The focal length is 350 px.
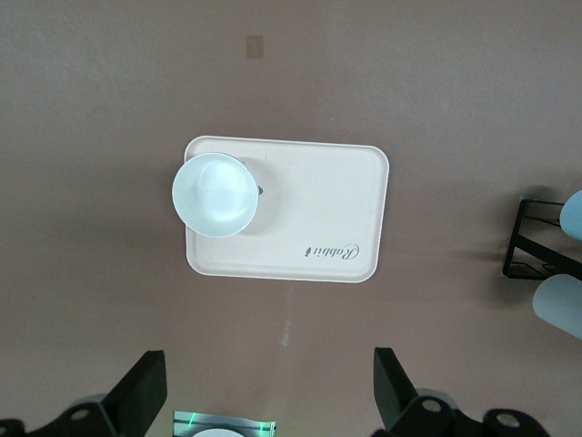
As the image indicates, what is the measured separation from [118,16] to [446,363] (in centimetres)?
75.6

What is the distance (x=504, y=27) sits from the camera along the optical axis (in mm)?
487

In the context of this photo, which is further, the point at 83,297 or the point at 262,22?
the point at 83,297

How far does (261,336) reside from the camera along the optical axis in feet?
2.002

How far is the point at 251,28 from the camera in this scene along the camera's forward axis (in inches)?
19.09

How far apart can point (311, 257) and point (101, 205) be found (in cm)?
34.1

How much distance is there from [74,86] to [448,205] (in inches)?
23.13

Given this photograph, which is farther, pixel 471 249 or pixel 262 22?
pixel 471 249

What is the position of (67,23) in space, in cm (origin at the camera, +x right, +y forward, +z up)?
(-31.1, 48.2, 27.4)

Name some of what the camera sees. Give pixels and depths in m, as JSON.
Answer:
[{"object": "tray", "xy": [327, 214], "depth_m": 0.553}]

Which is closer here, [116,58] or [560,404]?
[116,58]

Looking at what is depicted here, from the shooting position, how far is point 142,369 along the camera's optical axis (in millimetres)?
131

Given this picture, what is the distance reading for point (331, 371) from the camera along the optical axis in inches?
24.80

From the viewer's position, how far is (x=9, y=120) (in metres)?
0.514

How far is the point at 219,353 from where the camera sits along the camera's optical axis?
2.030ft

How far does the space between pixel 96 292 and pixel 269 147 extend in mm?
378

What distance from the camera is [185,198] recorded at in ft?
1.643

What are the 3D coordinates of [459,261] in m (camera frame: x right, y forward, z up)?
(0.273, 0.578, -0.064)
